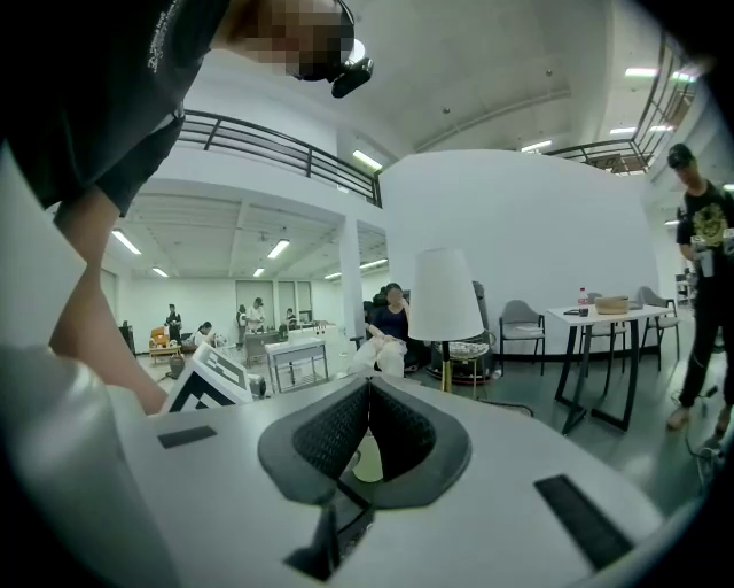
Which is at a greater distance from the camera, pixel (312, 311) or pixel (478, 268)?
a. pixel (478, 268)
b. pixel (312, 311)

b

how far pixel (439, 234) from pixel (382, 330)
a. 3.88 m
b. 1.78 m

b

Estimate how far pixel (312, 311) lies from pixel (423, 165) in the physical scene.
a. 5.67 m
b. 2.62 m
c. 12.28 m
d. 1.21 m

a

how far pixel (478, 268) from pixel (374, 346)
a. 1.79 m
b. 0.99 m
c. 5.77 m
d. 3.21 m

a

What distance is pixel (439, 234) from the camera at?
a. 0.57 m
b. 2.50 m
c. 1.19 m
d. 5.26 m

b

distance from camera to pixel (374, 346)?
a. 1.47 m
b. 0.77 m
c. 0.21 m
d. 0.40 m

a

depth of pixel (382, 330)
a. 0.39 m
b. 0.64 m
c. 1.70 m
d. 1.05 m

c

